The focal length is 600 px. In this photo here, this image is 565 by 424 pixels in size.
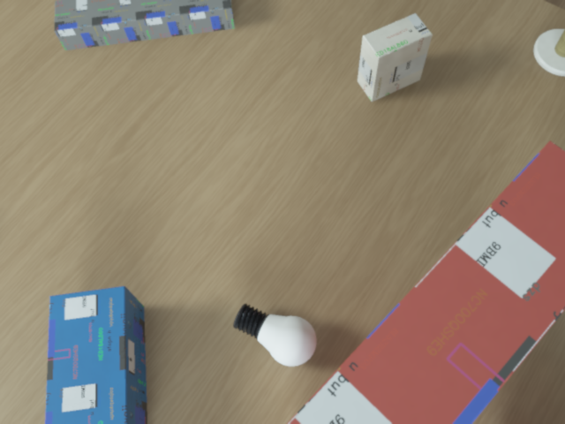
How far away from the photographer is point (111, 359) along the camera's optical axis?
0.50m

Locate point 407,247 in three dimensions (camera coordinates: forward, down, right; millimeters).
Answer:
(598, 36, 126)

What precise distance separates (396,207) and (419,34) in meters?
0.18

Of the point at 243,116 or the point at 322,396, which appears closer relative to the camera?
the point at 322,396

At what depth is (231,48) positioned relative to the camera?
71.1 cm

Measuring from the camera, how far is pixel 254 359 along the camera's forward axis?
559 mm

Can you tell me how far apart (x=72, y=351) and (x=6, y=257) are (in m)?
0.17

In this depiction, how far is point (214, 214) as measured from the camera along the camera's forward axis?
622 millimetres

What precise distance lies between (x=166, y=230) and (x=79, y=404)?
0.20m

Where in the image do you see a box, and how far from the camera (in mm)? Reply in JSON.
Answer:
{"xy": [136, 20], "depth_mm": 690}

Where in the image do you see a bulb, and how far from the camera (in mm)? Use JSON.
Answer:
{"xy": [279, 334], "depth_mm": 526}

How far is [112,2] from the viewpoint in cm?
70.1

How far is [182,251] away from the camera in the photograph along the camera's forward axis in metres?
0.61

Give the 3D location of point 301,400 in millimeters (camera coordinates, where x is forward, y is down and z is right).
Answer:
(542, 171, 17)

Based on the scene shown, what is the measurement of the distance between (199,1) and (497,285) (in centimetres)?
53.9

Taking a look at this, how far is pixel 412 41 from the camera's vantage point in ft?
1.99

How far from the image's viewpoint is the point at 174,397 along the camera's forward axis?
54.8 cm

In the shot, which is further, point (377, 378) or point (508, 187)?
point (508, 187)
